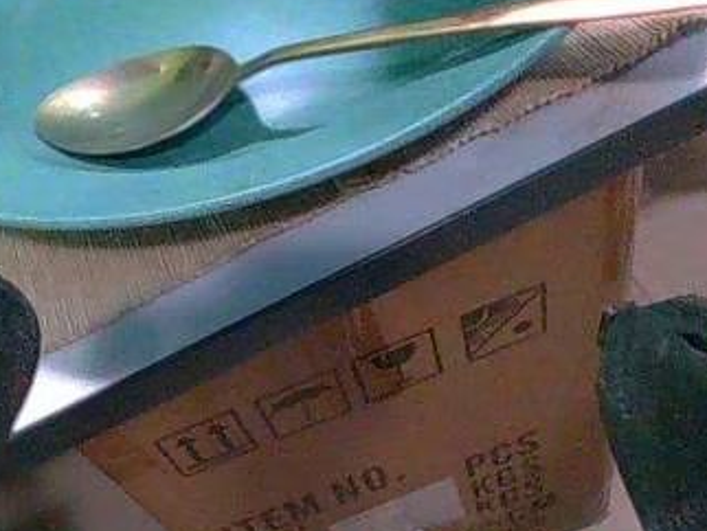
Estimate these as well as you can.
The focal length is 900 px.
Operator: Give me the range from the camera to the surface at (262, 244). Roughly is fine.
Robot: 21 centimeters
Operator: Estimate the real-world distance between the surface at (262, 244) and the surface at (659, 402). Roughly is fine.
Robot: 13 centimeters
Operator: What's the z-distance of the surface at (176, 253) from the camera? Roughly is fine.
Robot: 21 centimeters
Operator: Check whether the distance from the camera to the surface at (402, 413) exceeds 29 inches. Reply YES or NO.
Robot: NO
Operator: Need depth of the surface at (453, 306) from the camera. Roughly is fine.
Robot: 48 centimeters
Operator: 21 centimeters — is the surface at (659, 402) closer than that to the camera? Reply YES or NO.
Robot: YES
